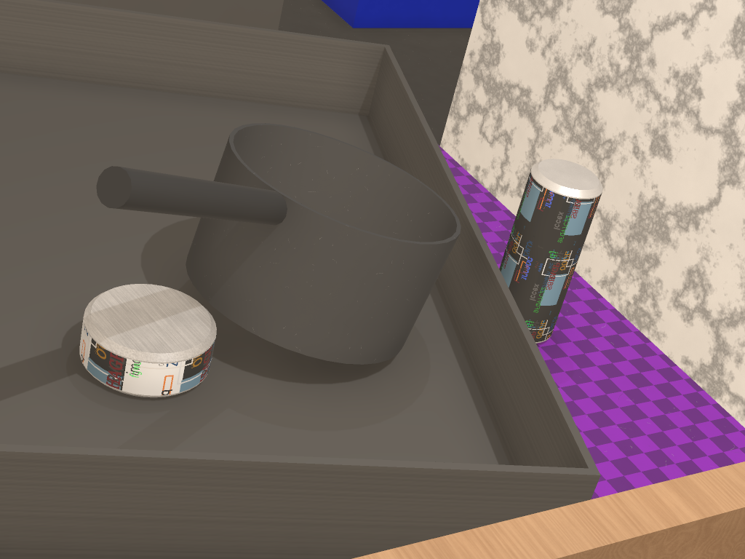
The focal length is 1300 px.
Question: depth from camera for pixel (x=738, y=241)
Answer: 118.7 centimeters

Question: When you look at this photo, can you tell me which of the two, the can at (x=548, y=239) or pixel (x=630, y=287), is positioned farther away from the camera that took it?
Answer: pixel (x=630, y=287)

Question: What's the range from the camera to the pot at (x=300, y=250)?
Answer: 81.8 centimeters

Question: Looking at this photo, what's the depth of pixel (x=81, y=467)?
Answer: 66.1 centimeters

